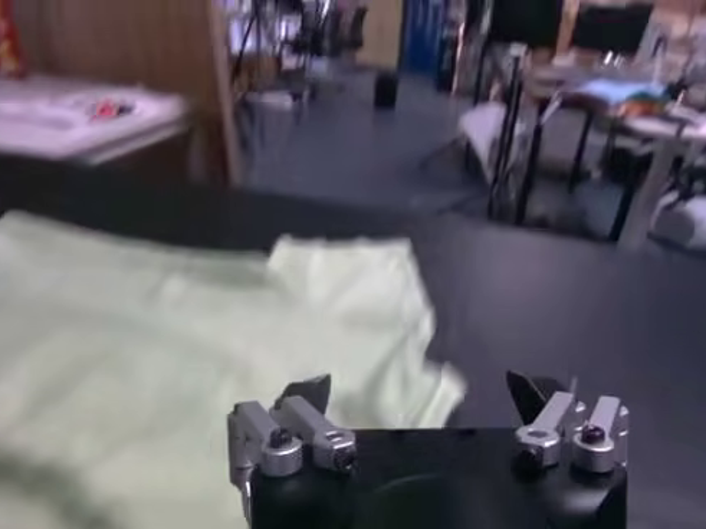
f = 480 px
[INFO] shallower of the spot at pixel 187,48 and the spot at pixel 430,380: The spot at pixel 430,380.
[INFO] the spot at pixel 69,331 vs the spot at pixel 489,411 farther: The spot at pixel 69,331.
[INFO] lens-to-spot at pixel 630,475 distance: 32.3 centimeters.
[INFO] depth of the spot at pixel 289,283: 52.1 centimeters.
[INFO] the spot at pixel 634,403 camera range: 38.8 centimeters.
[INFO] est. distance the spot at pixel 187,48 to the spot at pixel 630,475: 158.8 centimeters.
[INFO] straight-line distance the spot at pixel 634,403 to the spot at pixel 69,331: 50.0 centimeters.
